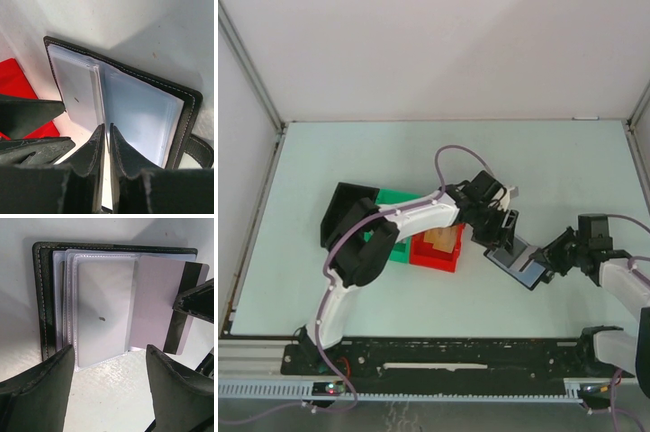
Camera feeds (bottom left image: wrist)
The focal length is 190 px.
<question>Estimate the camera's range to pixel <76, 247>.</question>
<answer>approximately 134 mm</answer>
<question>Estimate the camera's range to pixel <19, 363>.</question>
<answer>approximately 146 mm</answer>
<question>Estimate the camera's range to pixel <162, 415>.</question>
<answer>approximately 100 mm</answer>
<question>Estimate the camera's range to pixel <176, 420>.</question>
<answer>approximately 77 mm</answer>
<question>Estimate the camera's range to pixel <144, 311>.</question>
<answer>approximately 174 mm</answer>
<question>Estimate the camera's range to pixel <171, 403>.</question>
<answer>approximately 84 mm</answer>
